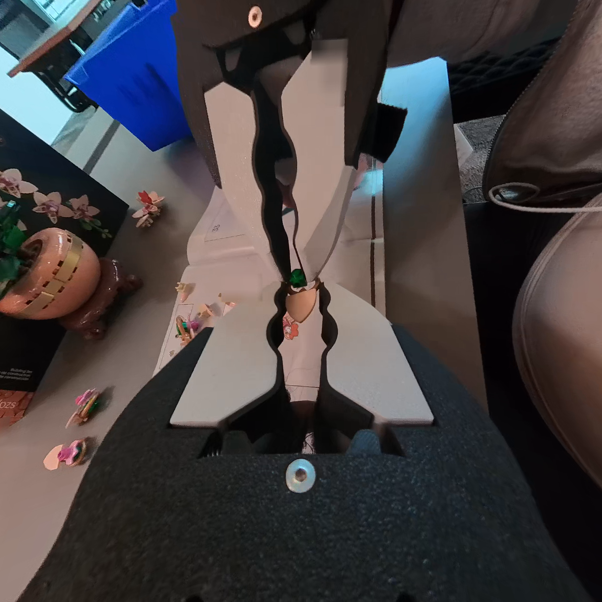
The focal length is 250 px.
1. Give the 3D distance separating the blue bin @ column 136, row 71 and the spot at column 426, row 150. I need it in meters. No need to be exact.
0.31 metres.
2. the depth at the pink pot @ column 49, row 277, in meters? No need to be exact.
0.19 metres.
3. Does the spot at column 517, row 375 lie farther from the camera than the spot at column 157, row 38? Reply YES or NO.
NO.
